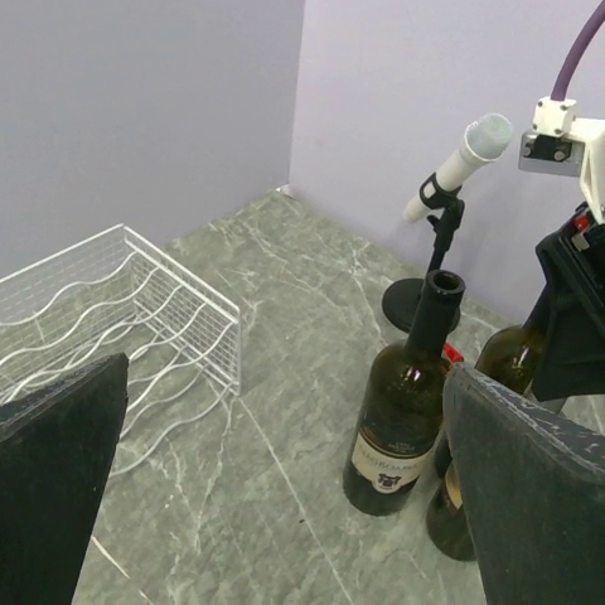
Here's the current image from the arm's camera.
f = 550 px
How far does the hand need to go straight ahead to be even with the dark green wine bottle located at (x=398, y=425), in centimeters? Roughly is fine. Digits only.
13

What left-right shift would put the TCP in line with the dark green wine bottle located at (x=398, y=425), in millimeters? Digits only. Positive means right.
83

